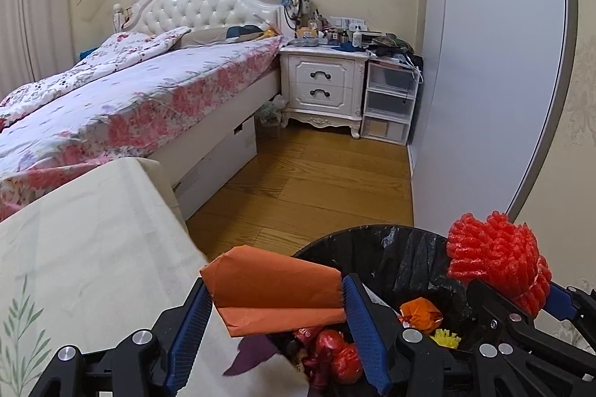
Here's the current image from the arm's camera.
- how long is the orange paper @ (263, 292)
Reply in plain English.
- The longest measurement of the orange paper @ (263, 292) is around 54 mm.
